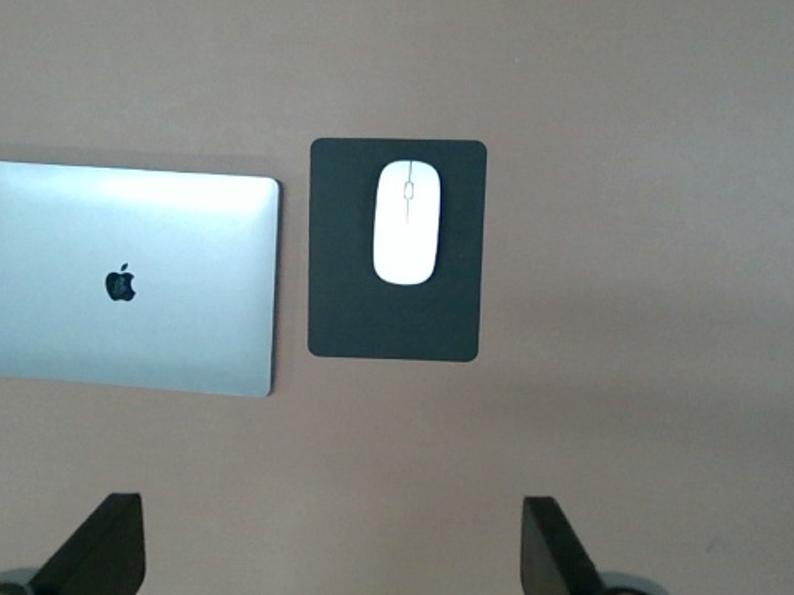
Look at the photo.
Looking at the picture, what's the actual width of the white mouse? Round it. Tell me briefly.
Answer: I'd say 6 cm.
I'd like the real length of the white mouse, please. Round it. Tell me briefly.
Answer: It comes to about 11 cm.
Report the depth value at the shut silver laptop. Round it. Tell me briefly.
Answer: Maybe 63 cm.
